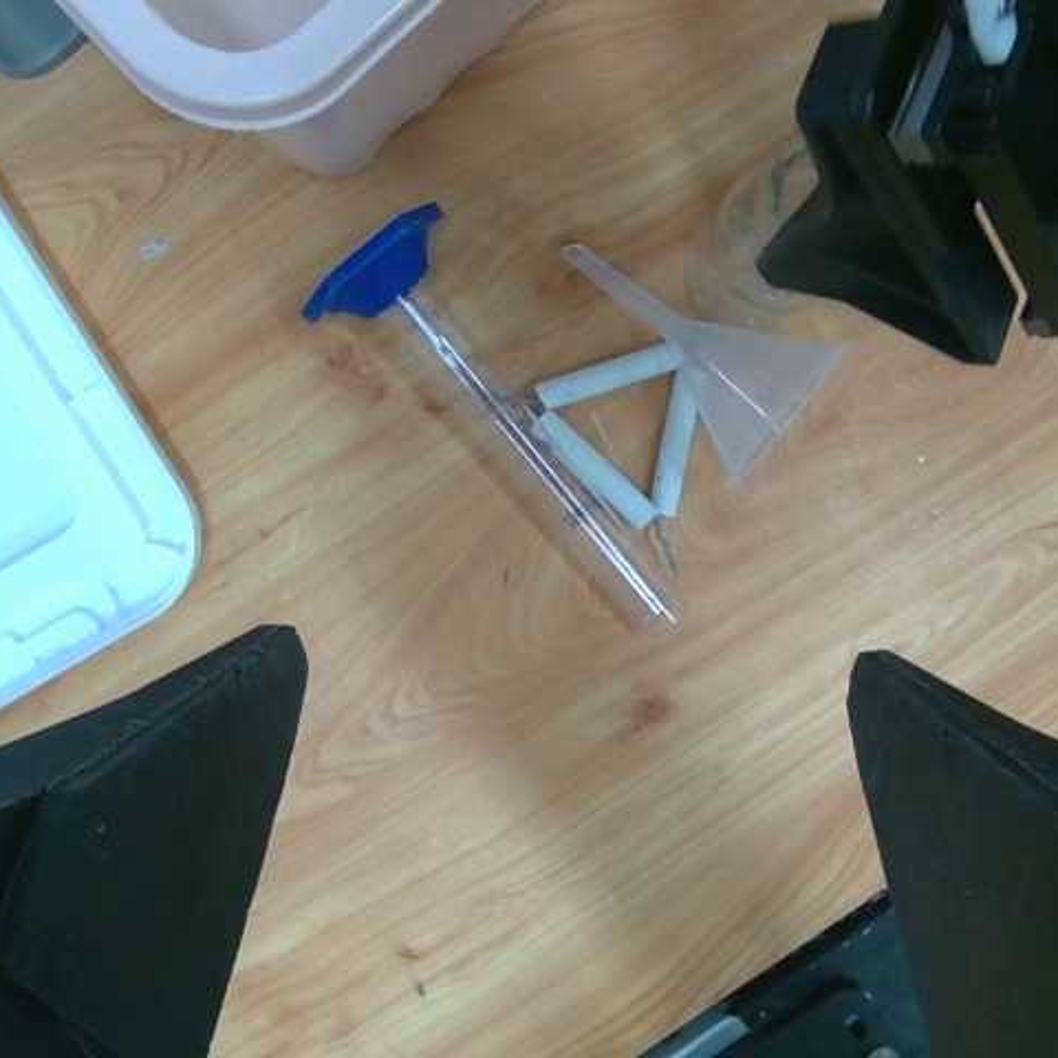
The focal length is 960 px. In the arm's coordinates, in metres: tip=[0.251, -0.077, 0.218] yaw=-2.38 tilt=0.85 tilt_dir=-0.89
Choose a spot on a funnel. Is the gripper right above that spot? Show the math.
Funnel: at (757, 373)
Where the gripper would land: (531, 573)
Offset right in the picture ≈ 0.084 m
Offset up in the picture ≈ 0.076 m
Picture right, in the arm's axes = (cos(yaw), sin(yaw)) = (cos(-2.38), sin(-2.38)) = (-0.724, -0.690)
Picture up, in the arm's axes = (-sin(yaw), cos(yaw)) = (0.690, -0.724)
Move = offset right · picture right + offset up · picture up = 0.084 · (-0.724, -0.690) + 0.076 · (0.690, -0.724) = (-0.008, -0.113) m
New position = tip + move = (0.251, -0.077) + (-0.008, -0.113) = (0.243, -0.190) m
Distance to move = √((-0.008)² + (-0.113)²) = 0.113 m
Lined up (within 0.02 m)? 0.113 ≥ 0.02, so no
